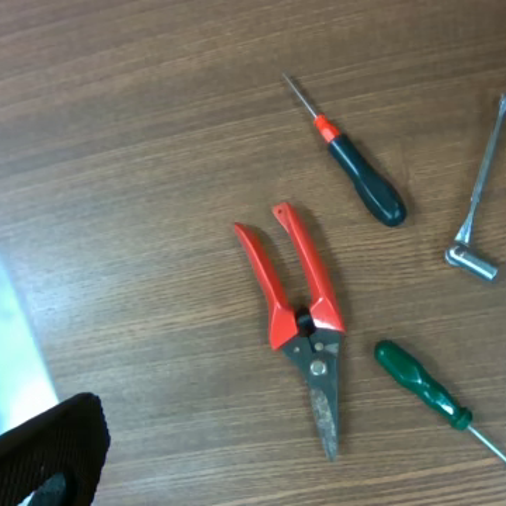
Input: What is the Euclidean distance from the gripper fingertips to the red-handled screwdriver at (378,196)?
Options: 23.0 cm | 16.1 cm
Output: 23.0 cm
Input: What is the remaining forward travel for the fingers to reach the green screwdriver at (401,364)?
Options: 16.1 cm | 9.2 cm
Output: 16.1 cm
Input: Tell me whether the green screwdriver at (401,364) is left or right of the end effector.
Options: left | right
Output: right
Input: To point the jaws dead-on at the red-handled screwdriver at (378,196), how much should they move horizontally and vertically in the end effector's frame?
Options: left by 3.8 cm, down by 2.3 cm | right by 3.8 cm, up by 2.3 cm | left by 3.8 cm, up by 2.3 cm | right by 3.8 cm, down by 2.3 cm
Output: right by 3.8 cm, down by 2.3 cm
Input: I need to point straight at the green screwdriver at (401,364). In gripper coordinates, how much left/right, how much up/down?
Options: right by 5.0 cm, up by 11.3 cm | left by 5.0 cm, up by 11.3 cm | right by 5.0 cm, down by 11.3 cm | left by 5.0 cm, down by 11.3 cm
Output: right by 5.0 cm, down by 11.3 cm
